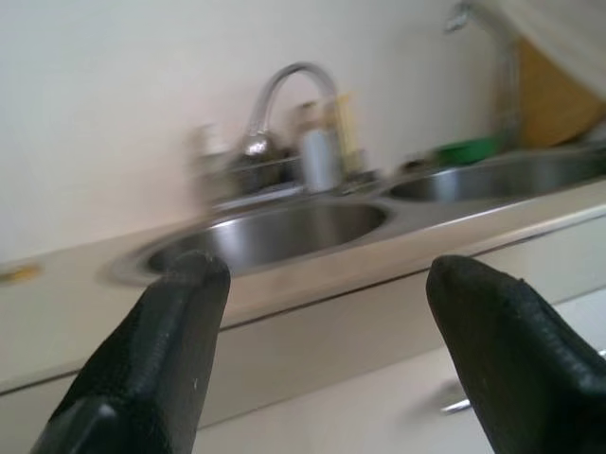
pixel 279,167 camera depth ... 30.6 inches
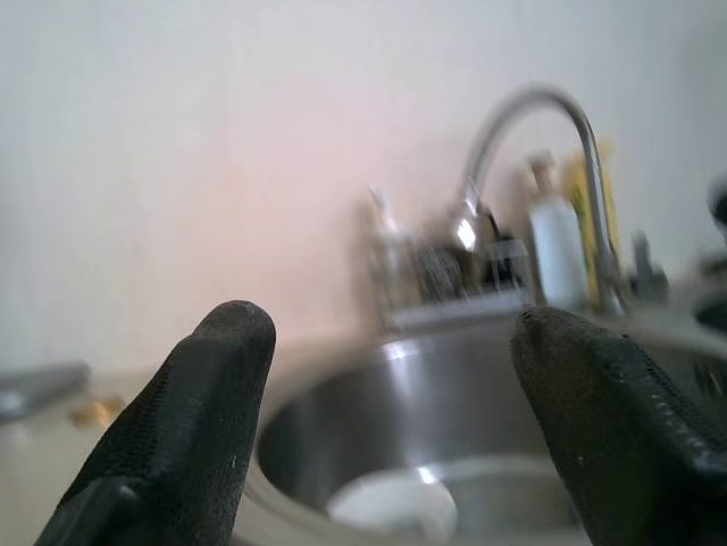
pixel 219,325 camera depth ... 3.3 inches
